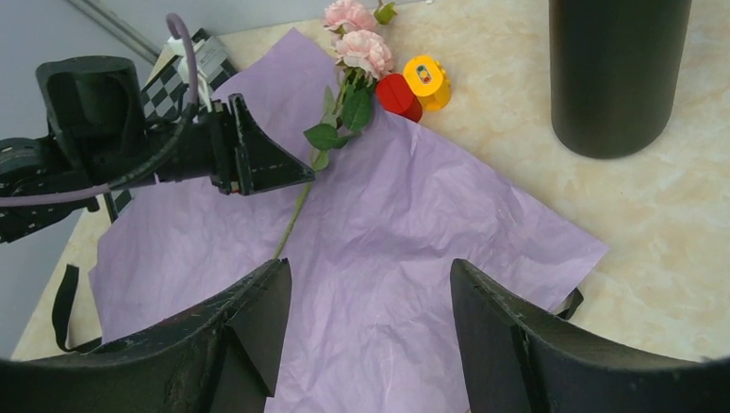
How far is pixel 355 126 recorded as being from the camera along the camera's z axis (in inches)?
19.30

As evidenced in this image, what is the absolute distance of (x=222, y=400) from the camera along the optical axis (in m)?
0.08

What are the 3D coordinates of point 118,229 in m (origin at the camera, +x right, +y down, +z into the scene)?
(-0.383, 0.036, 0.643)

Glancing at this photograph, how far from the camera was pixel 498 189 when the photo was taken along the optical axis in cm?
37.0

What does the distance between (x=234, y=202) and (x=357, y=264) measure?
226 millimetres

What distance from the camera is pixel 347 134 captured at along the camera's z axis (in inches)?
19.67

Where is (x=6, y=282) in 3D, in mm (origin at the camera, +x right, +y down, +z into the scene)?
(-627, 133, 726)

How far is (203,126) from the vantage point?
14.87 inches

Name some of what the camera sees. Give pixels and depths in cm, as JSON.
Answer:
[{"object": "vase", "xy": [615, 66], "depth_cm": 27.1}]

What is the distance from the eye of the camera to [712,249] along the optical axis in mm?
307

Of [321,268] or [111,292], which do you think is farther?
[111,292]

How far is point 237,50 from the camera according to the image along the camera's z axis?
0.73m

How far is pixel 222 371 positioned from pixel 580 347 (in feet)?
0.23

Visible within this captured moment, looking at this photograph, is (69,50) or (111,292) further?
(69,50)

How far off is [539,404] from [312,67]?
23.56 inches

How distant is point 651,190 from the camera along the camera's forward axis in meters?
0.34

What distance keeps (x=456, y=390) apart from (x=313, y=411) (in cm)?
15.2

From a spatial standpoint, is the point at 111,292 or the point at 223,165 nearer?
the point at 223,165
